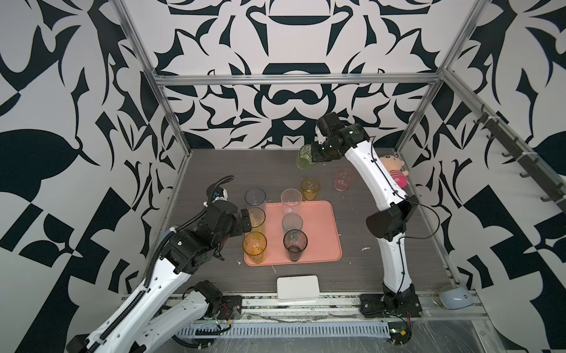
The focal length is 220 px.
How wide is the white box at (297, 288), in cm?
7.7
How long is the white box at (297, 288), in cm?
14.7
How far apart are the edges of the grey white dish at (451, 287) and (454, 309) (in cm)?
6.8
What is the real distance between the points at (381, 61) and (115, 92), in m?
1.006
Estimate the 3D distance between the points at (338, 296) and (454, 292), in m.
0.364
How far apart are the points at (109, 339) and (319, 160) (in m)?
0.660
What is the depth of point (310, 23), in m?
0.820
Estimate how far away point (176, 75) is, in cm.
94.9
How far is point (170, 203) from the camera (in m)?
1.083
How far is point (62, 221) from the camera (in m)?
0.564
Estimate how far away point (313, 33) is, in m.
0.835
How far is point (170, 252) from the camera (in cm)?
45.9
